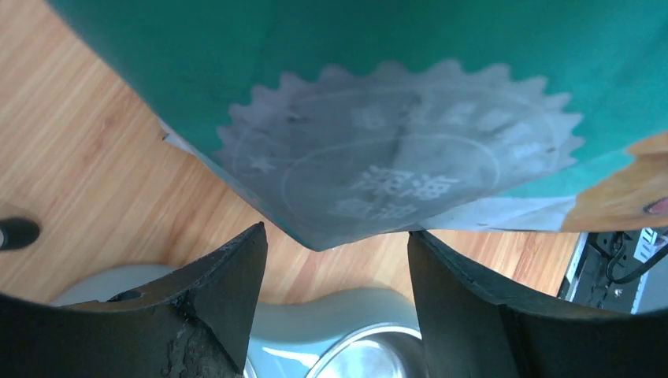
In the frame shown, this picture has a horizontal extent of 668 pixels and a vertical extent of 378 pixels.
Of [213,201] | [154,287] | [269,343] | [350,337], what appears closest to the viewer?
[154,287]

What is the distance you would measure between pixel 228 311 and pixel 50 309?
0.060 meters

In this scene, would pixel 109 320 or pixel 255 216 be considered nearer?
pixel 109 320

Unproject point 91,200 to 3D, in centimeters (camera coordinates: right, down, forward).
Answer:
(-16.5, 0.5, 22.3)

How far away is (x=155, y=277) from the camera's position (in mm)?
221

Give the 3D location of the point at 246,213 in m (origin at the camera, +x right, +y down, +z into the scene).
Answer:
(-0.071, 0.016, 0.259)

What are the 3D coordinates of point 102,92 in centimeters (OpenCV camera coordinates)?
(-16.0, -6.7, 22.7)

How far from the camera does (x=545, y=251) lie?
1.215ft

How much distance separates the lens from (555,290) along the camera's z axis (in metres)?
0.375

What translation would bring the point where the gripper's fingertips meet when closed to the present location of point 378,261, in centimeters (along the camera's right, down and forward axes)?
(3.5, 4.3, 14.8)

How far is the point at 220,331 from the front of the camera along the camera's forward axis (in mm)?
90

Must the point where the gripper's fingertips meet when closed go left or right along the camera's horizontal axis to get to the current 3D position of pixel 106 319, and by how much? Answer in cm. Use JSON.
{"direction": "left", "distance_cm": 3.0}

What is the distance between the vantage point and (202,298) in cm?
7.8

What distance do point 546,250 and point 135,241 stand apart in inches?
15.47

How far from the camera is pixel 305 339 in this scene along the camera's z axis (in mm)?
222

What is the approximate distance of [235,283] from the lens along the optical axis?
103 millimetres

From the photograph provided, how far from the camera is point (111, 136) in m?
0.228

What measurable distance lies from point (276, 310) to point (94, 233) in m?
0.133

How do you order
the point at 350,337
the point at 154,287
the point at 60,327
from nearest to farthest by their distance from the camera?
the point at 60,327 → the point at 154,287 → the point at 350,337

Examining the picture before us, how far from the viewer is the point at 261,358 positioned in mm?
207

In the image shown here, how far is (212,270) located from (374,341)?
0.214m

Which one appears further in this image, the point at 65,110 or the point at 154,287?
the point at 65,110

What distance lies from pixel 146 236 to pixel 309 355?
0.138m

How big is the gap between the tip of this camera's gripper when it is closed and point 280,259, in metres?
0.131

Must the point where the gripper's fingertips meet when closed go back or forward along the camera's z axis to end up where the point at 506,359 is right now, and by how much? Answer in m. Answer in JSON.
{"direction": "back", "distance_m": 0.086}

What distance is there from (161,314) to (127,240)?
204 mm

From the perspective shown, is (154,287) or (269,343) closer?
(154,287)
